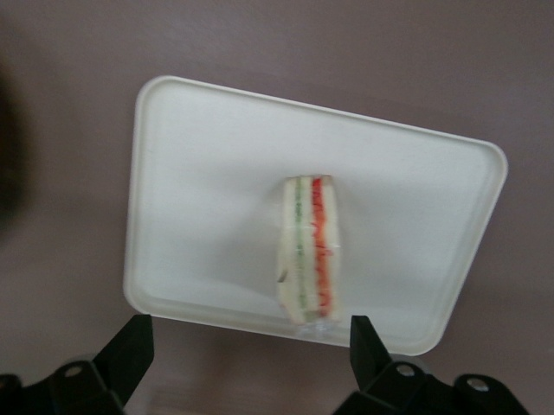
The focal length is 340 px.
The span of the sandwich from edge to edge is 6.0 cm.
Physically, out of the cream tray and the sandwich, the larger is the cream tray.
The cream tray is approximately 26.8 cm in width.
